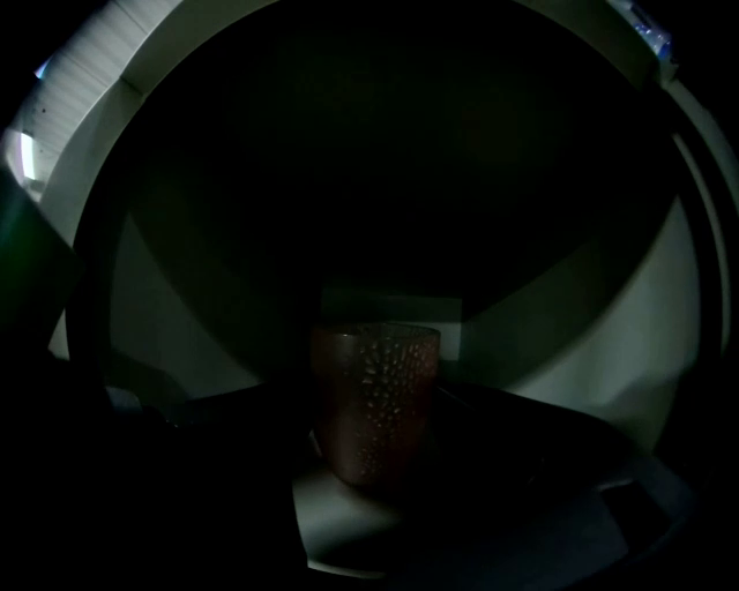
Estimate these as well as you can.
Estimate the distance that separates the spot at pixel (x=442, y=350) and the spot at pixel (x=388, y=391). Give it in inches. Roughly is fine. 13
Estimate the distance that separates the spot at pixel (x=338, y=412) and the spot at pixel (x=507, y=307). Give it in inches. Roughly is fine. 9
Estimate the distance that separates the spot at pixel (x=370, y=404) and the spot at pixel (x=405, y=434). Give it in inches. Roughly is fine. 1
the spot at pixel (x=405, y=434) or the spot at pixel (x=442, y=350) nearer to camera spot at pixel (x=405, y=434)
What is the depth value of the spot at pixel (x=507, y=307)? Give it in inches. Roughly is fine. 8
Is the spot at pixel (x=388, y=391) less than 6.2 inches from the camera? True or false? true
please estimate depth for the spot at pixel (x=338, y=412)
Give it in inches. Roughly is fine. 3
